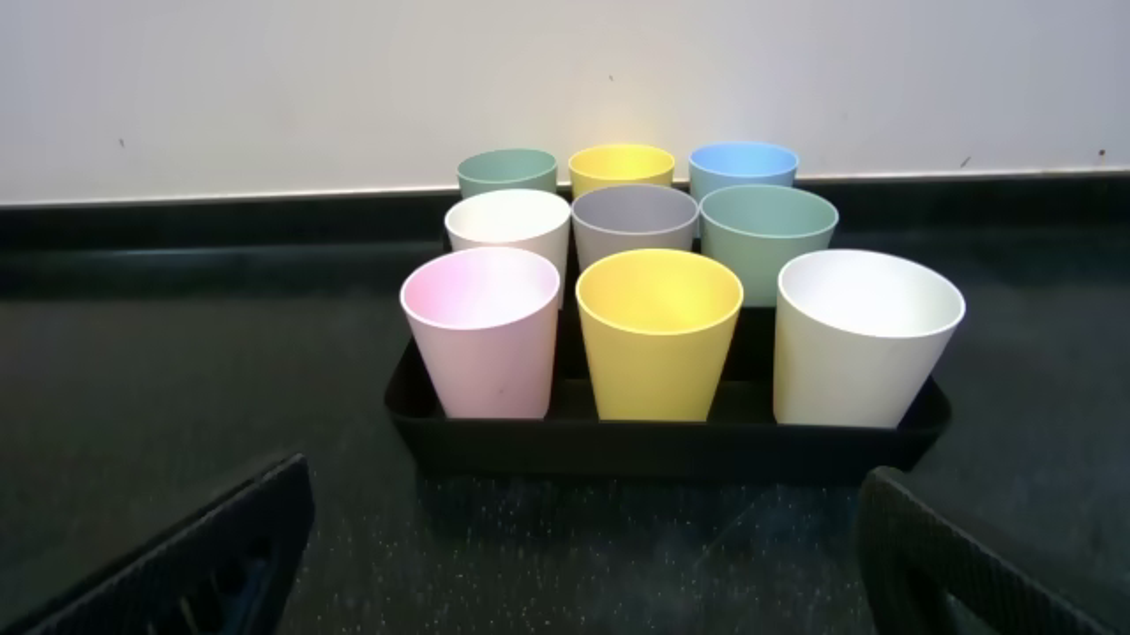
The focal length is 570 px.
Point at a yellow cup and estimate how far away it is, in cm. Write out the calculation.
Location: (657, 293)
Opposite edges: (657, 418), (660, 248)
Size in pixels = sqrt((660 - 657)^2 + (418 - 248)^2) = 170 px
True size ≈ 8.3 cm
Depth = focal length * true size / size in pixels = 570 * 8.3 / 170 = 27.8 cm
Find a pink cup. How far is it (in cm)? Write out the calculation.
Location: (481, 293)
Opposite edges: (481, 247), (481, 417)
Size in pixels = 417 - 247 = 170 px
True size ≈ 8.2 cm
Depth = focal length * true size / size in pixels = 570 * 8.2 / 170 = 27.5 cm
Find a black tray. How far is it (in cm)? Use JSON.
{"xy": [751, 450], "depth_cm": 25.7}
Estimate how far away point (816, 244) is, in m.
0.296
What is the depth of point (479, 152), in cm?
46.2
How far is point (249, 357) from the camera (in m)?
0.384
